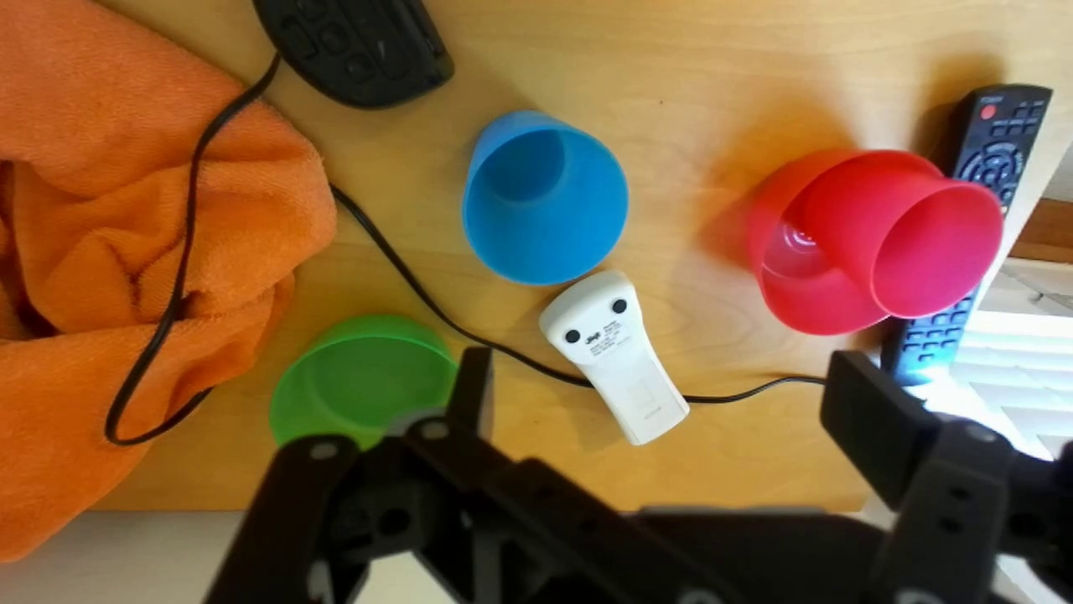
1. How wide must the gripper open to fit around the blue cup at pixel (x=546, y=200) (cm)? Digits only.
9.2
2. How long is the red cup at pixel (x=899, y=250) (cm)? Digits only.
10.2
3. Depth estimate for the black remote at pixel (x=996, y=118), please. Use cm. Digits only.
36.4
